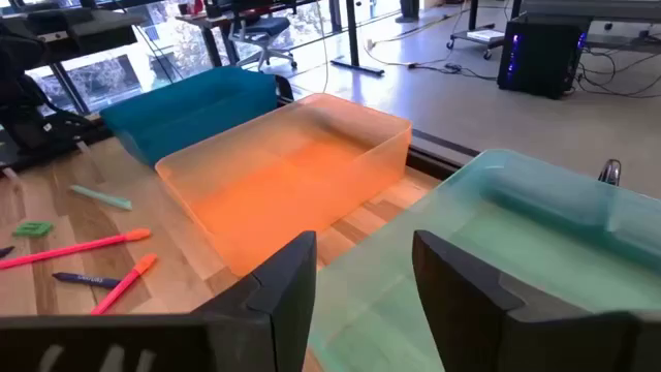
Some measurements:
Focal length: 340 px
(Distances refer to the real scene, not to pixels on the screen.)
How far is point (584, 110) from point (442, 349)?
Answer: 276.4 cm
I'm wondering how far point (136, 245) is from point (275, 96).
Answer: 34.3 cm
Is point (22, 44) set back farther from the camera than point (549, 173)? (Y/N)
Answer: Y
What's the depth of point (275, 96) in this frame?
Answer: 60.5 cm
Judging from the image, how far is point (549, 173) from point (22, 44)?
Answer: 61.2 cm
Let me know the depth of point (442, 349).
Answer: 8.4 cm
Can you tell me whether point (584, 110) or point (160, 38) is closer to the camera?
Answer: point (584, 110)
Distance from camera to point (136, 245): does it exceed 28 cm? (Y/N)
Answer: Y
